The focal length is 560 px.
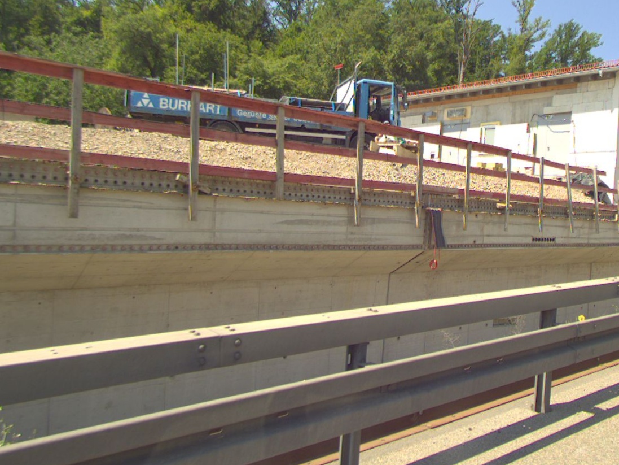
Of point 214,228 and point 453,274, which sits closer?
point 214,228

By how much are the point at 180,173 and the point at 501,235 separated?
27.5 feet

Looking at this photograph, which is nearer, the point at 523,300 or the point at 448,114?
the point at 523,300

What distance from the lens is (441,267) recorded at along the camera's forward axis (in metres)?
13.8

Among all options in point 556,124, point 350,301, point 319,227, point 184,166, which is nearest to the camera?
point 184,166

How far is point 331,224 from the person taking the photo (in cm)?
1052

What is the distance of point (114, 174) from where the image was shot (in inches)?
327

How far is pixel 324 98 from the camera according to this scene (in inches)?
738

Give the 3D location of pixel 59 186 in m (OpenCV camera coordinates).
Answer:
(-3.28, -0.60, 7.92)

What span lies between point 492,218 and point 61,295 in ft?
30.7

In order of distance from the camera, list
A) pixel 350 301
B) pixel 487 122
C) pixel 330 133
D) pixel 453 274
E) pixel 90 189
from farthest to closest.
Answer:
pixel 487 122
pixel 330 133
pixel 453 274
pixel 350 301
pixel 90 189

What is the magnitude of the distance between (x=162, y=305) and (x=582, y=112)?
54.3 feet

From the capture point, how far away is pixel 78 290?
9.23 metres

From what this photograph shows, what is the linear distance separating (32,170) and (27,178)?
0.12 meters

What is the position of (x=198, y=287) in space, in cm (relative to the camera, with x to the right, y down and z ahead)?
(-192, 93, 1032)

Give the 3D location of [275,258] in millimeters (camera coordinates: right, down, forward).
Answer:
(-585, 446, 10264)

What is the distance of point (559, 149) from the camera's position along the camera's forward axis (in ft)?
66.4

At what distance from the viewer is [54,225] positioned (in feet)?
26.0

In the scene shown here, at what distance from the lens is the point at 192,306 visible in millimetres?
10257

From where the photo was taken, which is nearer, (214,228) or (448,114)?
(214,228)

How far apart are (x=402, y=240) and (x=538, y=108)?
1280cm

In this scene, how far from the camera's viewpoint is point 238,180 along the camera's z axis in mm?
9377

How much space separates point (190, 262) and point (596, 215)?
42.3ft
